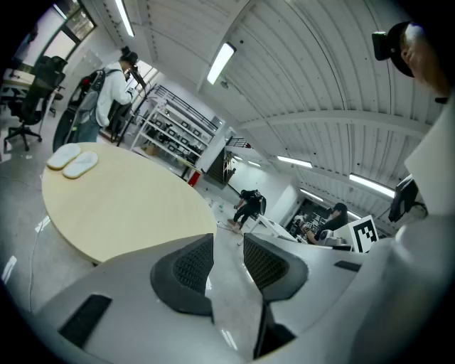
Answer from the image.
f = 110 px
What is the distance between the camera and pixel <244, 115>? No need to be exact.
~328 cm
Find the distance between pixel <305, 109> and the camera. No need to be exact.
~162 cm
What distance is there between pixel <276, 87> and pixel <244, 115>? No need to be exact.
~179 cm
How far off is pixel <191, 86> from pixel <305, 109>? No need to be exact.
~367 cm
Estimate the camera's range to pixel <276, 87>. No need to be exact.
~158 cm
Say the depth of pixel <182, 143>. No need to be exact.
~313 cm
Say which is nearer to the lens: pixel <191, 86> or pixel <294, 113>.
Pixel <294, 113>
